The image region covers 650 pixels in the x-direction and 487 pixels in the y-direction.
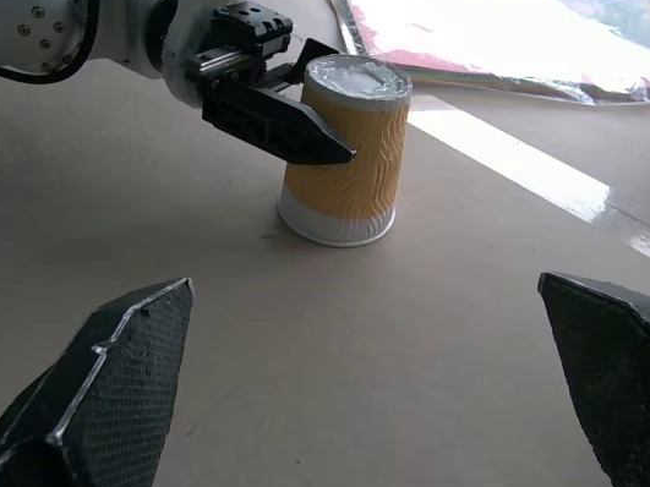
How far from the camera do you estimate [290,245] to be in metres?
0.27

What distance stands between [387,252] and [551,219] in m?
0.12

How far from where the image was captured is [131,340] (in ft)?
0.24

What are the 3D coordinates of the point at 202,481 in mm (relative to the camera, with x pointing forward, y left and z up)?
(174, 44, -86)

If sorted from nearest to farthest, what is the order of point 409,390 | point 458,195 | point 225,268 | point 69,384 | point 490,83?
point 69,384 → point 409,390 → point 225,268 → point 458,195 → point 490,83

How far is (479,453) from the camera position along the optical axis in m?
0.19

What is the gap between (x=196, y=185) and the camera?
0.29m

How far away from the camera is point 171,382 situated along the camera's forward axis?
8.8 centimetres

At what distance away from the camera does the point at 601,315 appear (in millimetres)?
79

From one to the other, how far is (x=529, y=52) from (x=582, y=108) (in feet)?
0.23

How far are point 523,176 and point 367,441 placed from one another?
22.4 centimetres

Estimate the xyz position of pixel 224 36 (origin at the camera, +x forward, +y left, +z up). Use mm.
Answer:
(234, 49, 102)

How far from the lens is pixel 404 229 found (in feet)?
0.93

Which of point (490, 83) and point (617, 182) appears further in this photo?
point (490, 83)

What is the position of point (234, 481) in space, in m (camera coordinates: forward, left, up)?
(0.176, 0.033, -0.087)

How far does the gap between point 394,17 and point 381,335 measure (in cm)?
35.5

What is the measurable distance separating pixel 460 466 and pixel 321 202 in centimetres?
13.9

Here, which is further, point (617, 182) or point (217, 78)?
point (617, 182)

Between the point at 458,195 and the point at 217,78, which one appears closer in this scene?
the point at 217,78

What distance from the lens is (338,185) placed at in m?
0.25

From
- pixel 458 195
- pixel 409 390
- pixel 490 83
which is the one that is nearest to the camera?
pixel 409 390

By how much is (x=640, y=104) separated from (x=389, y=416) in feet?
1.35

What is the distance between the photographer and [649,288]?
0.27 metres
